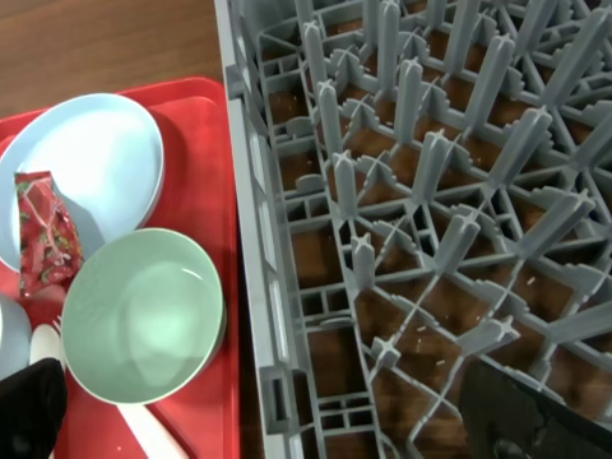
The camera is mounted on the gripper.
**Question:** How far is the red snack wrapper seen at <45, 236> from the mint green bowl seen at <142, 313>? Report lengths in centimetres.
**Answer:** 10.7 cm

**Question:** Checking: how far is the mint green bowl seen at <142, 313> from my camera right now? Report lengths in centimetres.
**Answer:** 31.2 cm

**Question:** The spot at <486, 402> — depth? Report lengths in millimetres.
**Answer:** 89 mm

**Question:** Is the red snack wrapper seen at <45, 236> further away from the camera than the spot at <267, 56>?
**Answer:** no

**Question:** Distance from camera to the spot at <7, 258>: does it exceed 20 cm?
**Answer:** yes

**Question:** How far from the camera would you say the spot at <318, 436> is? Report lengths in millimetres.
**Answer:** 255 mm

